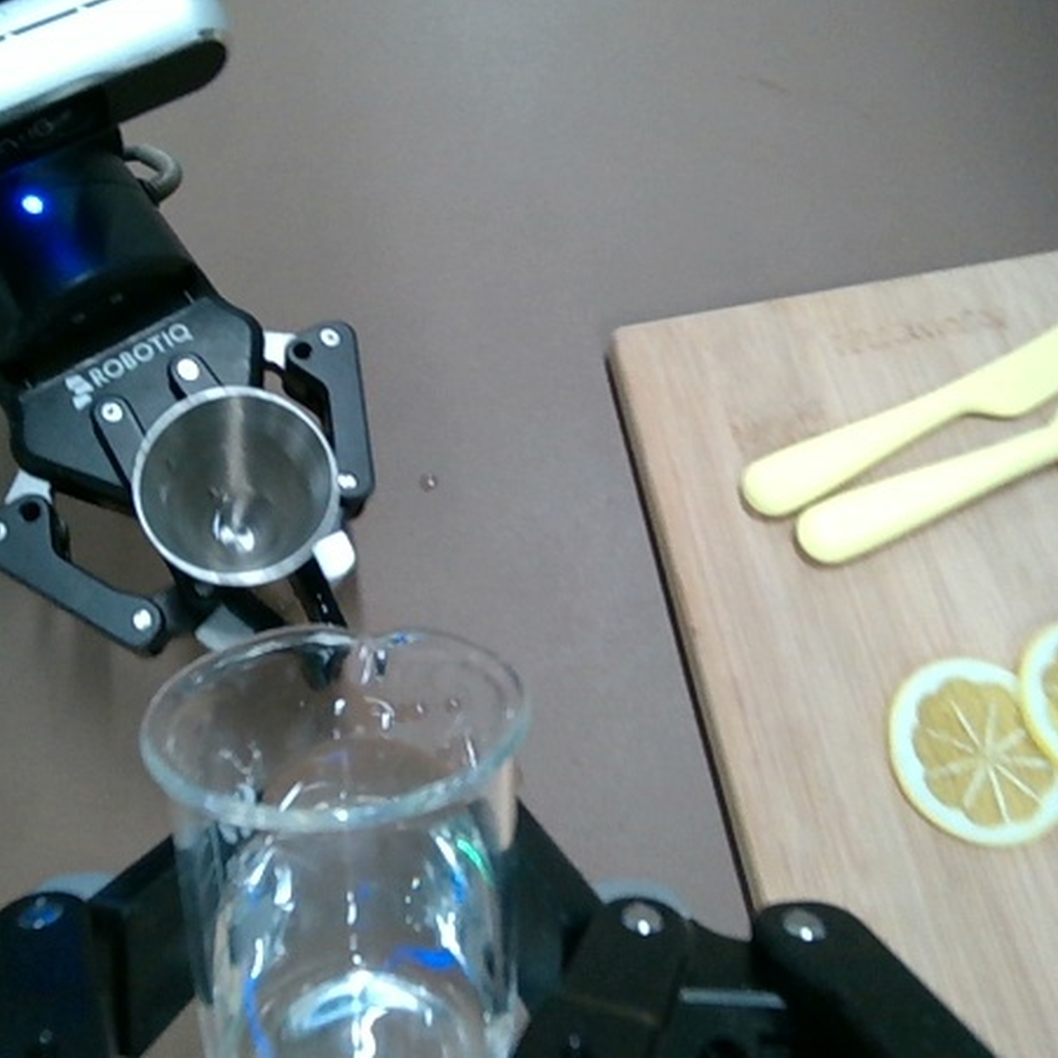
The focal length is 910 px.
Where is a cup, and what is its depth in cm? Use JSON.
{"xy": [334, 765], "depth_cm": 14.4}
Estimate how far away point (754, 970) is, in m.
0.102
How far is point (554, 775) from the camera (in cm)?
32.1
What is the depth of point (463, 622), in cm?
34.3
